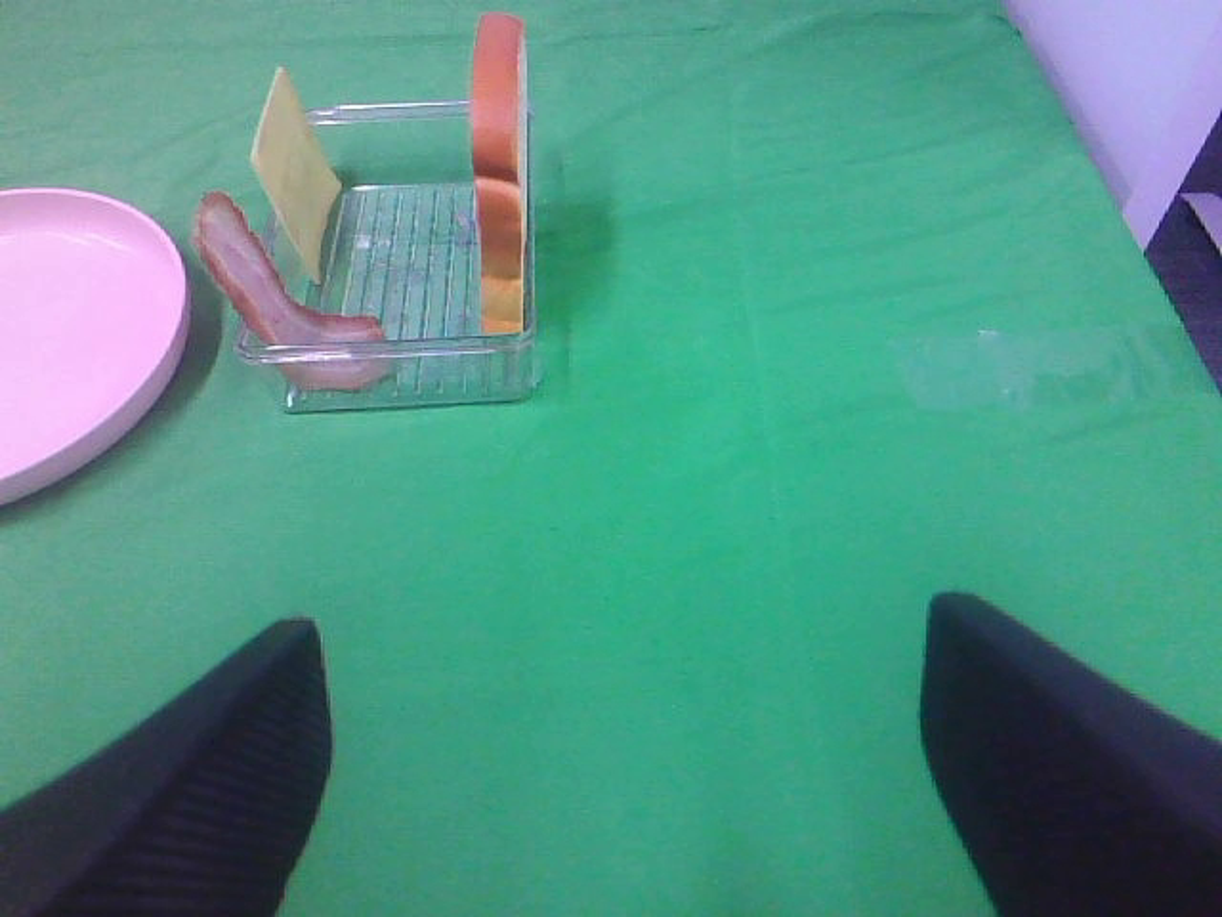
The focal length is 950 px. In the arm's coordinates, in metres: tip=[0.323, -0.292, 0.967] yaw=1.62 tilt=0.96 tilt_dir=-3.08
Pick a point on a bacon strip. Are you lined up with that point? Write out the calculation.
Bacon strip: pixel (239, 266)
Spot straight below the gripper: below the image
Error right in the image ≈ -0.161 m
Error up in the image ≈ 0.256 m
Image right, in the arm's axes = (cos(yaw), sin(yaw)) = (cos(1.62), sin(1.62)) = (-0.049, 0.999)
Image up, in the arm's axes = (-sin(yaw), cos(yaw)) = (-0.999, -0.049)
Move = error right × image right + error up × image up = -0.161 × (-0.049, 0.999) + 0.256 × (-0.999, -0.049) = (-0.248, -0.173) m
Goal = tip + move = (0.323, -0.292) + (-0.248, -0.173) = (0.075, -0.465) m
Distance to move = √((-0.248)² + (-0.173)²) = 0.302 m
Lined up (within 0.02 m)? 0.302 ≥ 0.02, so no
